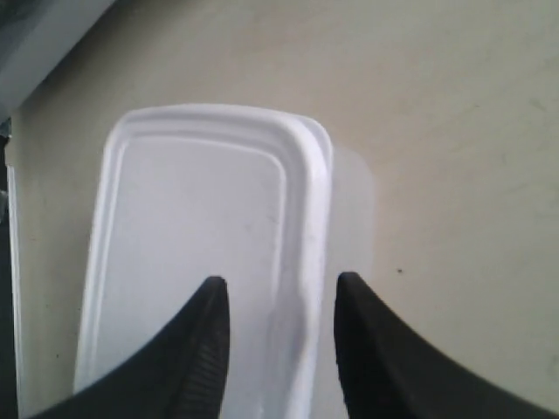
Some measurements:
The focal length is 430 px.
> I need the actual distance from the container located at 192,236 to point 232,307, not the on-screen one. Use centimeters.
Approximately 3.6 cm.
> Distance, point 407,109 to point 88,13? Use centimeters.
Approximately 23.6 cm.
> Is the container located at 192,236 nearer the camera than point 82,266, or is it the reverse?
The container located at 192,236.
